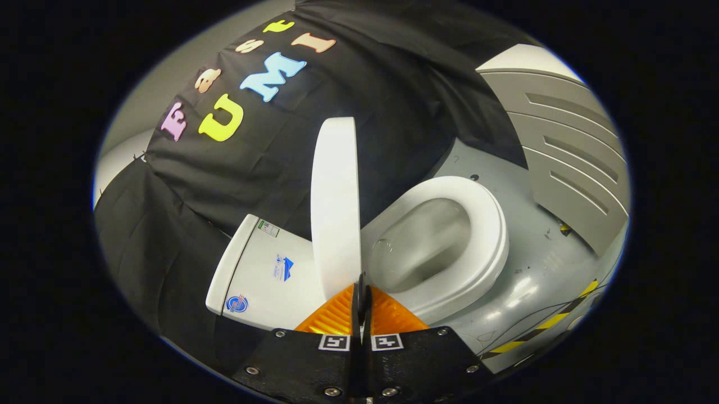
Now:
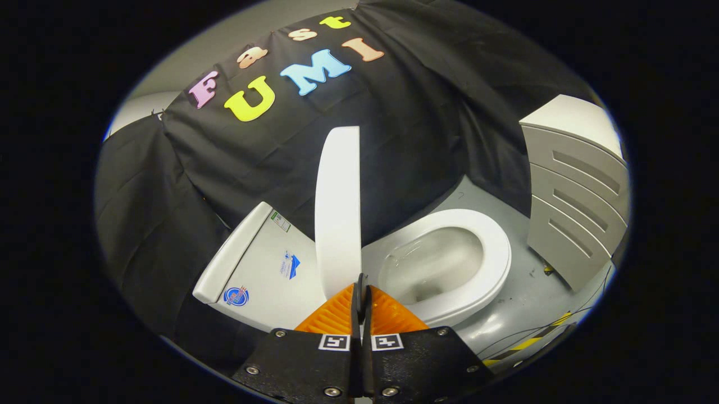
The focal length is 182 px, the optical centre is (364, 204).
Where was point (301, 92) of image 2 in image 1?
[265, 99]
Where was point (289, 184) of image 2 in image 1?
[280, 188]
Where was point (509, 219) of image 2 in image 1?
[511, 176]
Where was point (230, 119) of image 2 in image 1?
[208, 142]
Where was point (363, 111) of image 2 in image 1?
[331, 100]
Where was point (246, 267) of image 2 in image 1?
[241, 277]
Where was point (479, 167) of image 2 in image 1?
[468, 127]
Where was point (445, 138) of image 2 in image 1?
[424, 107]
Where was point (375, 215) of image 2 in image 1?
[370, 198]
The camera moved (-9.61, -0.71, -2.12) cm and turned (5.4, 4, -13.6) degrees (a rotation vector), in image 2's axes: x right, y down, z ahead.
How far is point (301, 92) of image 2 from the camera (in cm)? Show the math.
In image 1: (265, 99)
Lens distortion: too large to triangulate
Depth ≈ 86.8 cm
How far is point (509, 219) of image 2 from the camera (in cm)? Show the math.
In image 1: (511, 176)
Lens distortion: too large to triangulate
Depth ≈ 83.5 cm
